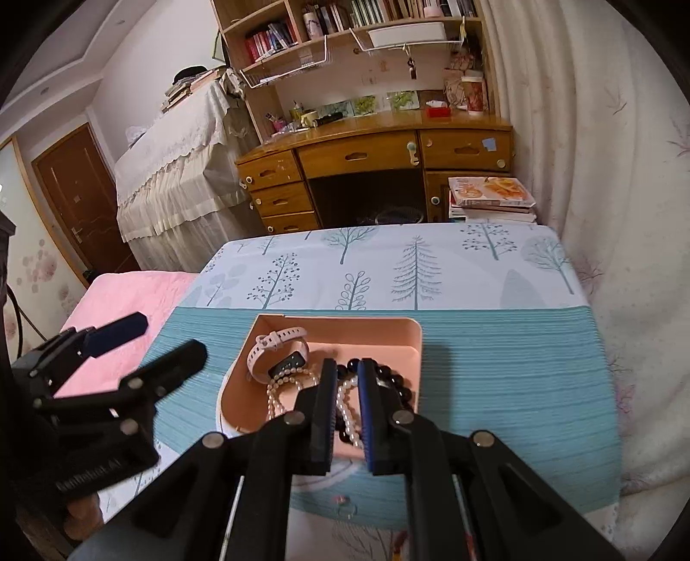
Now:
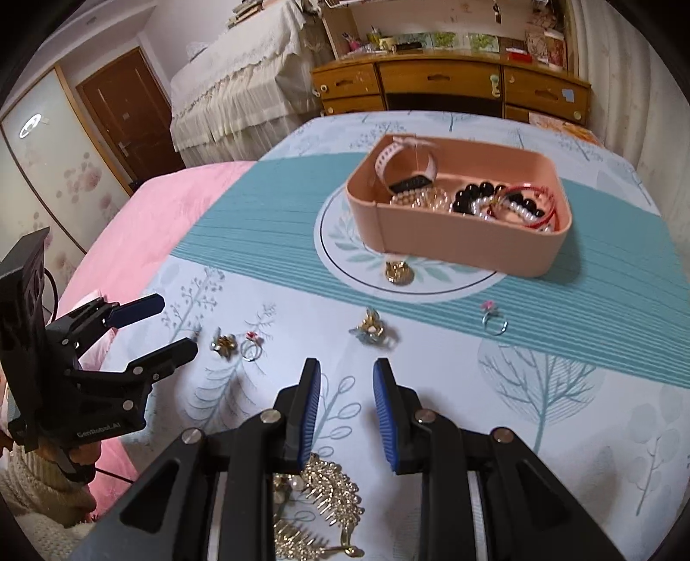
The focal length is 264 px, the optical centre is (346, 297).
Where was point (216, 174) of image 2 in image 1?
[154, 287]
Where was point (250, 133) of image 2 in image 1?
[188, 227]
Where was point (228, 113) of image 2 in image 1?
[166, 208]
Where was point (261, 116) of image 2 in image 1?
[195, 211]
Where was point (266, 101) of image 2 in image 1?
[198, 196]
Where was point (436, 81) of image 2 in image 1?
[354, 159]
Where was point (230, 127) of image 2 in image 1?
[169, 223]
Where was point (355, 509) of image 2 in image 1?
out of view
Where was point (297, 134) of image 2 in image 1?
[209, 270]
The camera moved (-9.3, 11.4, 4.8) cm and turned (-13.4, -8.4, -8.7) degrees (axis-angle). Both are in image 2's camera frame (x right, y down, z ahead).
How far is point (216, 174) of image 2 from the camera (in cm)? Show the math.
In image 1: (154, 287)
Lens distortion: too large to triangulate
Depth ≈ 80.0 cm
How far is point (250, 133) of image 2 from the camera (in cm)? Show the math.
In image 1: (188, 227)
Lens distortion: too large to triangulate
Depth ≈ 125.4 cm
